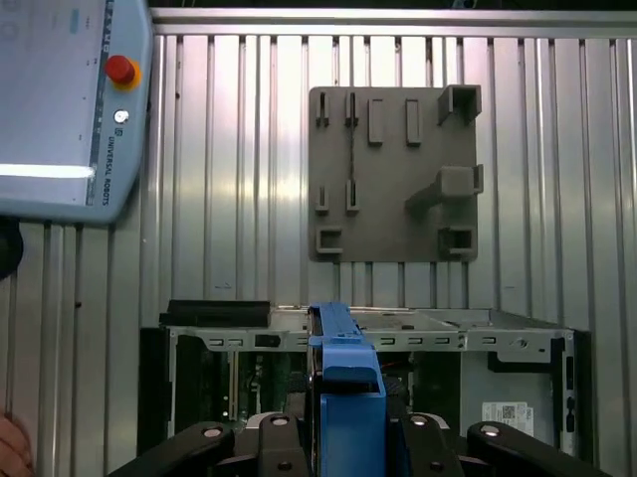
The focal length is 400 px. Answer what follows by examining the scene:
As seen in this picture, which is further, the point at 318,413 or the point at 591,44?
the point at 591,44

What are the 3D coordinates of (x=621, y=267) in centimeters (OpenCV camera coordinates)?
(38.3, 3.0, 49.0)

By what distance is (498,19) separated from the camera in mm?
506

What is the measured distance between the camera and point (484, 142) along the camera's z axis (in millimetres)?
496

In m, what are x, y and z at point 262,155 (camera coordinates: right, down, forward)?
(-0.068, -0.111, 0.492)

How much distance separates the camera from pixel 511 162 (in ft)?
1.63

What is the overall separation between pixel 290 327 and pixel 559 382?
0.23m

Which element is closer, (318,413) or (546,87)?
(318,413)

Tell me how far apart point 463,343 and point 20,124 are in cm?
53.5

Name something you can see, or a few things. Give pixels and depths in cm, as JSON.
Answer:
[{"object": "teach pendant", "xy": [60, 99], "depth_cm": 45.9}]

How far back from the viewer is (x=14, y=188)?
456 millimetres

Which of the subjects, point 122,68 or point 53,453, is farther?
point 53,453

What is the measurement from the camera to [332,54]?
1.649 feet

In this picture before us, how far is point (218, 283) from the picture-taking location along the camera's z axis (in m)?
0.48

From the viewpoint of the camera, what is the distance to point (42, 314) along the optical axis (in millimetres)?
481

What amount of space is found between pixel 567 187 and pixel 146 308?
54.8cm

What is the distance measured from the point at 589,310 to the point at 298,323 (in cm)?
38.1

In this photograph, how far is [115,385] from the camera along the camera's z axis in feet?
1.57
